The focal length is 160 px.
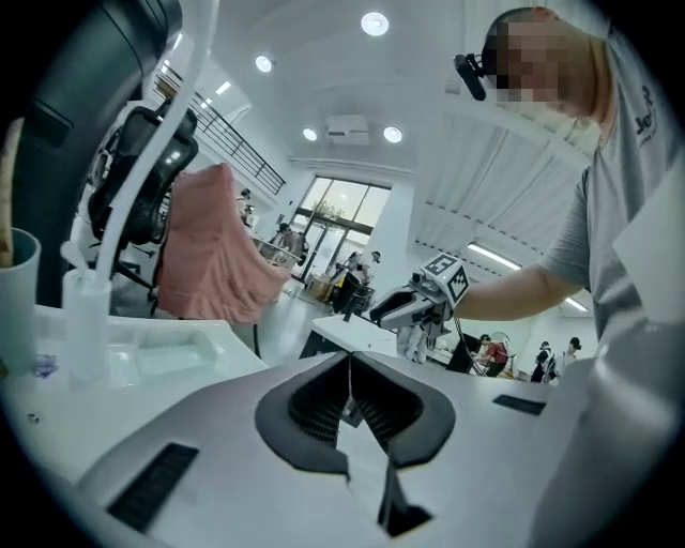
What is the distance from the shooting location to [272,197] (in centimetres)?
592.7

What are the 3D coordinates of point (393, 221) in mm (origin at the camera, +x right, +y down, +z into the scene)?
(1470, -1626, 4743)

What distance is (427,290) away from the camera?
28.9cm

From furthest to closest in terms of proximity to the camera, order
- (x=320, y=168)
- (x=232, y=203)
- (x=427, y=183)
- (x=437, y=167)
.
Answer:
(x=320, y=168)
(x=427, y=183)
(x=437, y=167)
(x=232, y=203)

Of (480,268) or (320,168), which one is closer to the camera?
(480,268)

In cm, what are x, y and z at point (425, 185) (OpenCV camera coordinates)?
(112.4, -124.2, 198.1)

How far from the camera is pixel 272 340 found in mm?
1539

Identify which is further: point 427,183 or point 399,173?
point 399,173

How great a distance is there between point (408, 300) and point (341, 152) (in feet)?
22.078

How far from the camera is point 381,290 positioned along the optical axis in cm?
443.1

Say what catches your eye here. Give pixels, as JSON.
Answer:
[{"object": "shallow clear soap dish", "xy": [169, 354]}]

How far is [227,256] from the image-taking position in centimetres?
54.7

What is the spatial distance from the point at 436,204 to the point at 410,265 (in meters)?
2.121

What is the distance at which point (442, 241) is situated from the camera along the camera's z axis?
3612mm

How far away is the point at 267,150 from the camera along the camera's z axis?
15.938 ft

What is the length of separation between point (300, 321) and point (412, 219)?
108.65 inches

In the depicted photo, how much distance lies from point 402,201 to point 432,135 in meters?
3.836

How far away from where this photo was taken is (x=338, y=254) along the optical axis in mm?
5360
